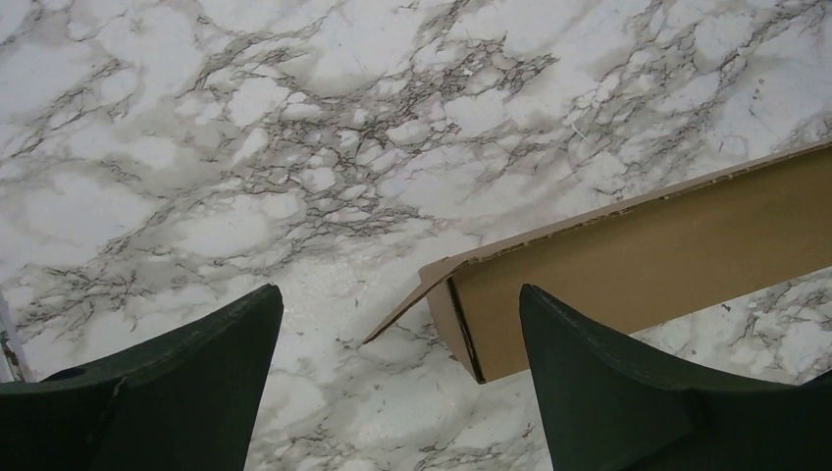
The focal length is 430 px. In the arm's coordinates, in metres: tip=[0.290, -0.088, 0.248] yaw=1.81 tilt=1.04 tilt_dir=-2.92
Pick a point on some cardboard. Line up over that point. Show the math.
Cardboard: pixel (695, 244)
Spot straight below the gripper: (399, 305)
Error right in the picture ≈ 0.146 m
Error up in the picture ≈ 0.026 m
Picture right, in the arm's axes = (cos(yaw), sin(yaw)) = (cos(1.81), sin(1.81)) = (-0.237, 0.972)
Picture up, in the arm's axes = (-sin(yaw), cos(yaw)) = (-0.972, -0.237)
Move = error right * picture right + error up * picture up = 0.146 * (-0.237, 0.972) + 0.026 * (-0.972, -0.237) = (-0.060, 0.136) m
Goal = tip + move = (0.290, -0.088) + (-0.060, 0.136) = (0.230, 0.048) m
Distance to move = sqrt((-0.060)^2 + 0.136^2) = 0.149 m
Lined up already (within 0.02 m)? 0.149 >= 0.02, so no
